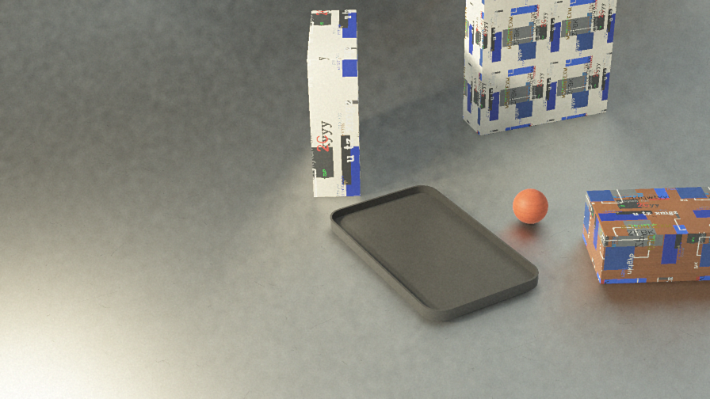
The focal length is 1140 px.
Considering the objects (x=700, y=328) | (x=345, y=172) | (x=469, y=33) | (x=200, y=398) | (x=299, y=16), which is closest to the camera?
(x=200, y=398)

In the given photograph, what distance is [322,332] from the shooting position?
121.1cm

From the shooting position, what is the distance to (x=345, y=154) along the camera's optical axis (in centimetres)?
143.1

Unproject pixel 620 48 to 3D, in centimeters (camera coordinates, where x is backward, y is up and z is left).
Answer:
(-186.1, 24.7, -43.5)

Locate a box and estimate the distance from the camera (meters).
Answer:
[334,103], 1.395 meters

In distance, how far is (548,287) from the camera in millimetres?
1274

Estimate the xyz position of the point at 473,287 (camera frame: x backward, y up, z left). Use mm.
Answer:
(-1272, -99, -132)

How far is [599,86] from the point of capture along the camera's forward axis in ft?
5.35

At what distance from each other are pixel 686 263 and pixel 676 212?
0.06m

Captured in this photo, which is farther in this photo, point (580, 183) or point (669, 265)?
point (580, 183)

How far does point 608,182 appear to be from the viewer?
1.48 metres

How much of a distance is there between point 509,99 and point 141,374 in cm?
68.9

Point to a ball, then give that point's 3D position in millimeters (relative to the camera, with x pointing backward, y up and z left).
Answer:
(530,206), at (-1367, -8, -211)

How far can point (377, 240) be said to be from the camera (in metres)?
1.36

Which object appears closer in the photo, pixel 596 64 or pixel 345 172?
pixel 345 172

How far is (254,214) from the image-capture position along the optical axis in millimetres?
1430

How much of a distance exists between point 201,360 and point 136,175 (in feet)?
1.39

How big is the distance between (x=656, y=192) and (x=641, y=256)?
3.99 inches

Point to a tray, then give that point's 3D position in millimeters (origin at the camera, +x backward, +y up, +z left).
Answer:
(433, 252), at (-1338, -62, -93)

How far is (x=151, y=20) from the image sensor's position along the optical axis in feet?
6.65
